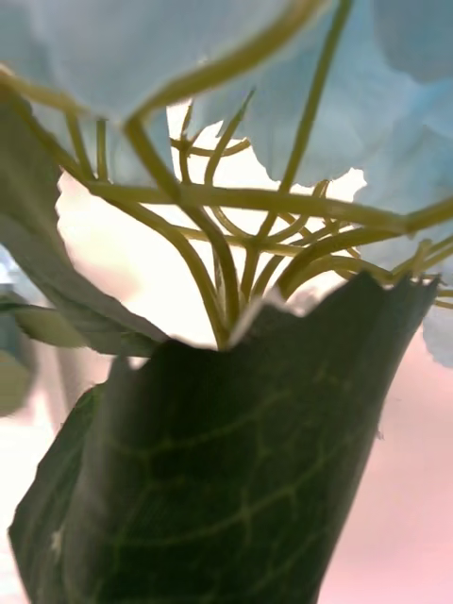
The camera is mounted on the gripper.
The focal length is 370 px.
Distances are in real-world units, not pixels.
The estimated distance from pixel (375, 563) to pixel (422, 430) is 11.8 cm.
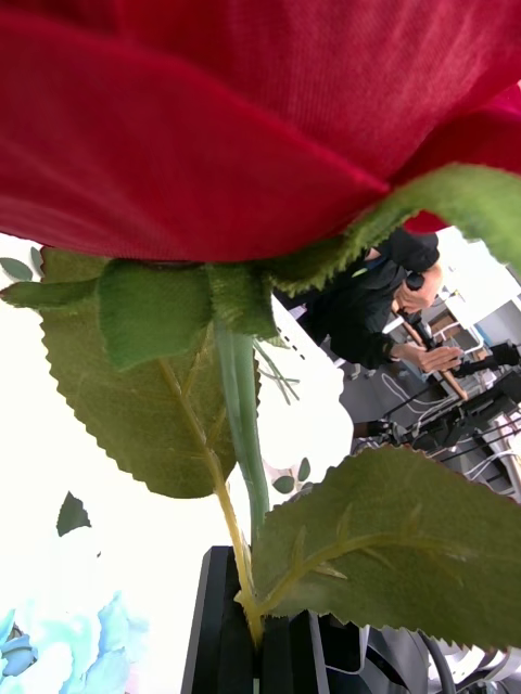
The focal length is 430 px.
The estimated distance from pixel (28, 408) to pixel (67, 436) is 5.1 cm.
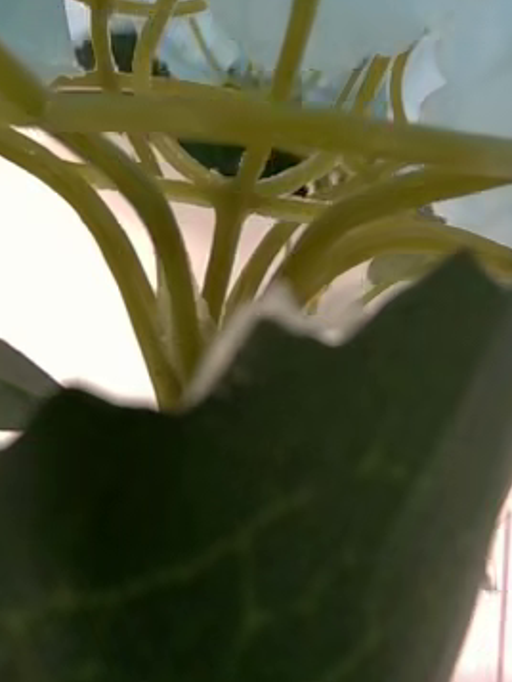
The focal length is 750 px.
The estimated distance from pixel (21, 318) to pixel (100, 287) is 2.8 cm.
